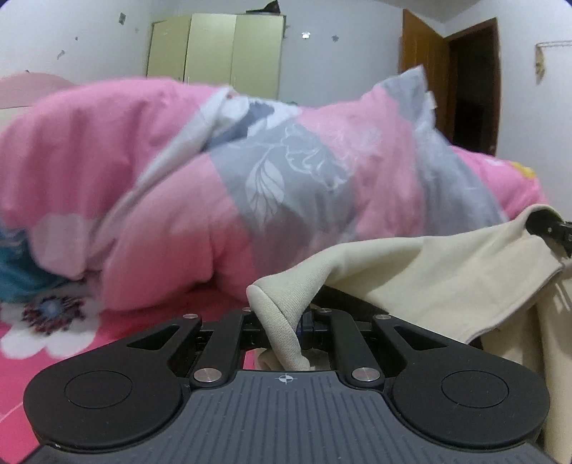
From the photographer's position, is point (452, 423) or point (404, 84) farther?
point (404, 84)

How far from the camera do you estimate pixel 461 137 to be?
1.918m

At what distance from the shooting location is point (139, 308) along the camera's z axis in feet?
0.993

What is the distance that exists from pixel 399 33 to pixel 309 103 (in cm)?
115.0

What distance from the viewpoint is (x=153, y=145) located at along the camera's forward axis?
8.87 inches

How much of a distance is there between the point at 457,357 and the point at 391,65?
2.564m

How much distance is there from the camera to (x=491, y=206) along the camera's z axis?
38.0cm

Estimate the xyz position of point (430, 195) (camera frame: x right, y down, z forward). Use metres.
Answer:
(0.228, -0.066, 0.380)

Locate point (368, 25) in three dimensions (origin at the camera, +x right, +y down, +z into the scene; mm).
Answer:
(722, -1881, 1751)

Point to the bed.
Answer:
(89,342)

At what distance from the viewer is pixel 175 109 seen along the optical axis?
0.234 m

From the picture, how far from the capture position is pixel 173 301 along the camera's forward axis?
350 mm

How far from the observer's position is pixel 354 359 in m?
0.067

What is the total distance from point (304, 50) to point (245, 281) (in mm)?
2277

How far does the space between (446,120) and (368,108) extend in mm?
2298

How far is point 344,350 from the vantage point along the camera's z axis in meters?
0.072

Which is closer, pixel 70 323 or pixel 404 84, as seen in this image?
pixel 70 323

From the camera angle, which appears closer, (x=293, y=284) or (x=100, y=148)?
(x=293, y=284)
